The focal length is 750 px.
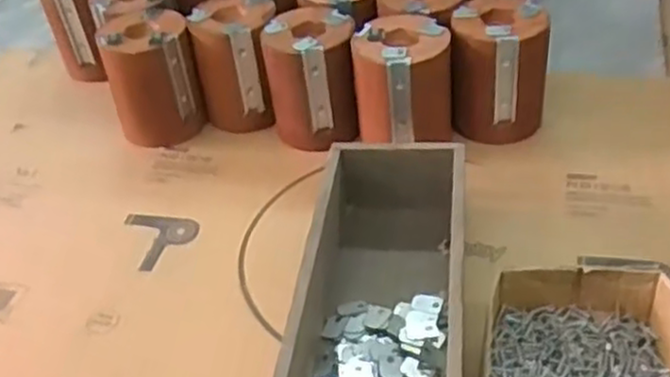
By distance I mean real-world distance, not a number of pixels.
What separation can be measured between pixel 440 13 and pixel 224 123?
217 mm

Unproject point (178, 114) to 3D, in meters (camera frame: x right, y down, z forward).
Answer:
(-0.141, -0.067, 0.681)

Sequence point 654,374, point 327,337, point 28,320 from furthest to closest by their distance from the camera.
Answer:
point 28,320
point 327,337
point 654,374

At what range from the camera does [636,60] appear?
2.385 ft

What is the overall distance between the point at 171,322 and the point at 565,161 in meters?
0.338

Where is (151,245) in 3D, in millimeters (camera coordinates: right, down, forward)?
(-142, 44, 584)

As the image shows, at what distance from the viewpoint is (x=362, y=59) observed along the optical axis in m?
0.584

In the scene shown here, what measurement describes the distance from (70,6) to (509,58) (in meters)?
0.428

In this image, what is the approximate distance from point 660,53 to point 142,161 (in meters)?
0.507

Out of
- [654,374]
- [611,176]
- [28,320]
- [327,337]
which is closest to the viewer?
[654,374]

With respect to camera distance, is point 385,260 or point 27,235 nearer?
point 385,260

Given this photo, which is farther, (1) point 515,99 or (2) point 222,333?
(1) point 515,99

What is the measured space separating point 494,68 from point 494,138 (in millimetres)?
68

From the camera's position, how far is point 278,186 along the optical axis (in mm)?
623

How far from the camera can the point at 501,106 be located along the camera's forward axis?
61.9 centimetres

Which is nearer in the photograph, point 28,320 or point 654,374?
point 654,374

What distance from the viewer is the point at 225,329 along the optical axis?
50.9cm

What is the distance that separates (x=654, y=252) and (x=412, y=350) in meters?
0.191

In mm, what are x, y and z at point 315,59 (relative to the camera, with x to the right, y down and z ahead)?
(-16, -104, 607)

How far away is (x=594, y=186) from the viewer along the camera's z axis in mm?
586

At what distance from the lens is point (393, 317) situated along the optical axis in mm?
492

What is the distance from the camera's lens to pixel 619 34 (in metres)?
0.768

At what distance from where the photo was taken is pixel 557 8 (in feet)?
2.709
